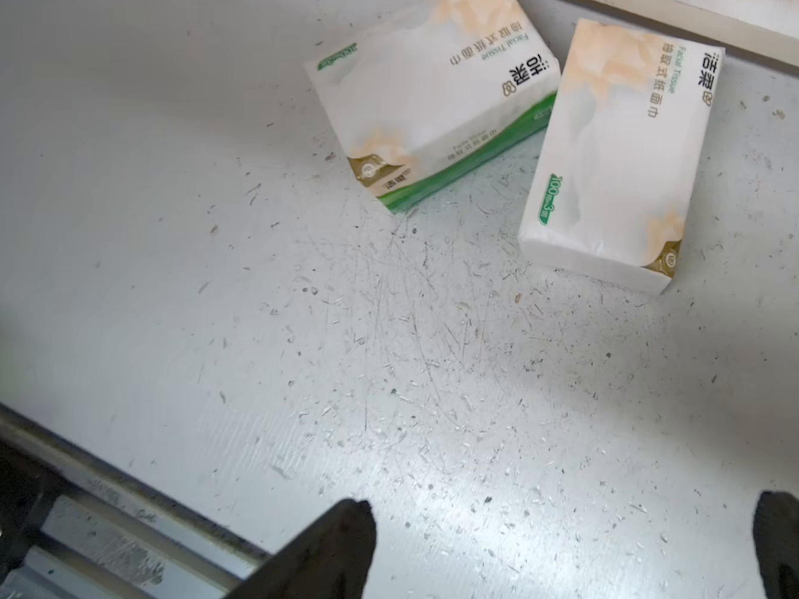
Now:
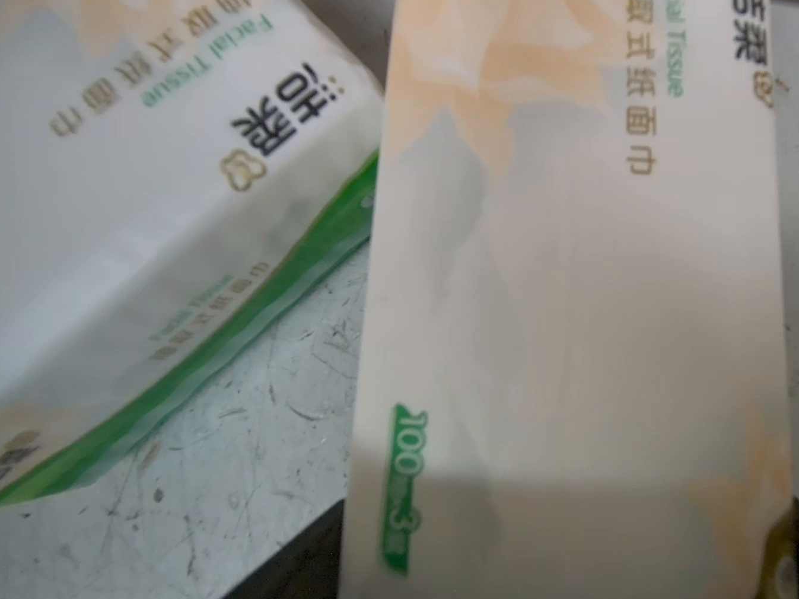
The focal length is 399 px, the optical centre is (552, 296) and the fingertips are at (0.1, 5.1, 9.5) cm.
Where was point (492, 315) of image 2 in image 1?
[589, 153]
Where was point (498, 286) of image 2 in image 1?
[593, 144]
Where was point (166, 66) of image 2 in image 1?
[491, 46]
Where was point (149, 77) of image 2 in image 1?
[484, 49]
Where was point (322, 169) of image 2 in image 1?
[530, 96]
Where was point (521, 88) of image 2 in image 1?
[615, 78]
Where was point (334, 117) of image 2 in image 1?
[543, 76]
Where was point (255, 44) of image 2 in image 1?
[522, 43]
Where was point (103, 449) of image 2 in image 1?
[410, 195]
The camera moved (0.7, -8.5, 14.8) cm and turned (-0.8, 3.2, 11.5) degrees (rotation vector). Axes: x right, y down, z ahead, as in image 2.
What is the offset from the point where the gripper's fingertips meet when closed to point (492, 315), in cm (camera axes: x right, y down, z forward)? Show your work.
Same point in image 1: (589, 153)
Lens distortion: small, but non-square pixels can throw off triangulation
Depth ≈ 7.7 cm
Right of the camera = (x − centre x) × depth ÷ focal length = (492 − 552) × 7.7 ÷ 399 = -1.2 cm
Down from the camera = (y − centre y) × depth ÷ focal length = (315 − 296) × 7.7 ÷ 399 = 0.4 cm
Offset = (right, down, depth) − fingertips = (-1.2, 0.4, 7.7) − (0.1, 5.1, 9.5) = (-1.3, -4.7, -1.8) cm
If I closed now, would that point be between the fingertips? no
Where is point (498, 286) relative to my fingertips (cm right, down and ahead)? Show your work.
Same point in image 1: (593, 144)
Lens distortion: small, but non-square pixels can throw off triangulation
Depth ≈ 7.8 cm
Right of the camera = (x − centre x) × depth ÷ focal length = (498 − 552) × 7.8 ÷ 399 = -1.1 cm
Down from the camera = (y − centre y) × depth ÷ focal length = (286 − 296) × 7.8 ÷ 399 = -0.2 cm
Offset = (right, down, depth) − fingertips = (-1.1, -0.2, 7.8) − (0.1, 5.1, 9.5) = (-1.2, -5.3, -1.7) cm
If I closed now, would that point be between the fingertips? no
